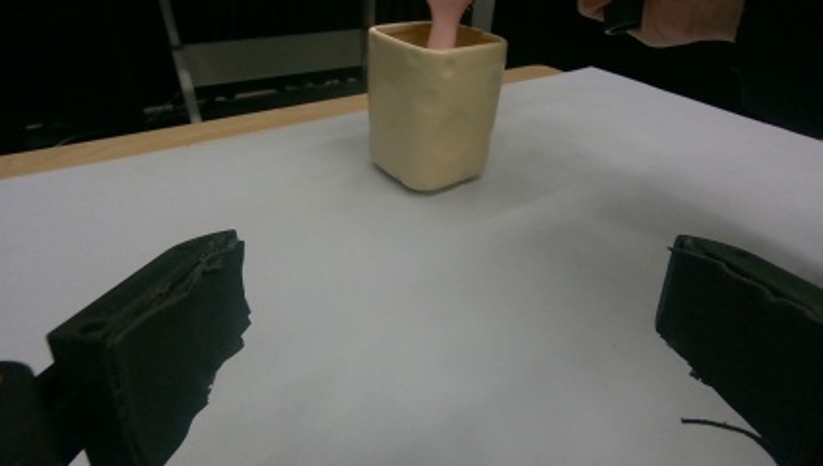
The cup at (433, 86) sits 11.1 inches from the camera.
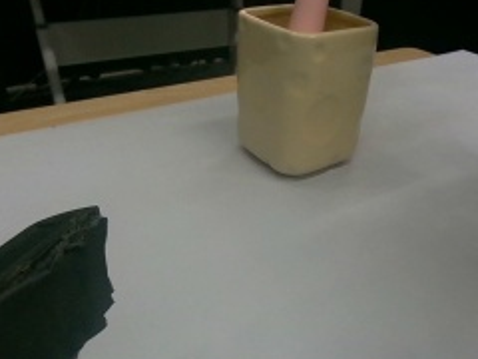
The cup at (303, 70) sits 11.3 inches from the camera.
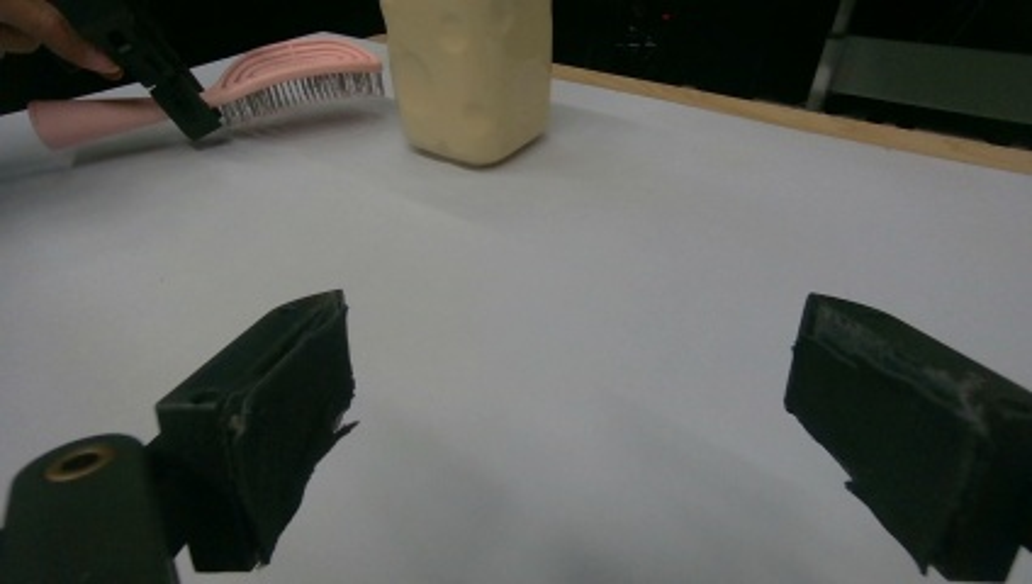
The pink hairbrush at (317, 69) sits 14.8 inches from the camera.
